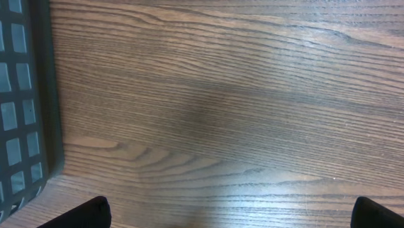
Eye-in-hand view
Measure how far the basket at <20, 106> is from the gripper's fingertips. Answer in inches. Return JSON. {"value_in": 10.4}
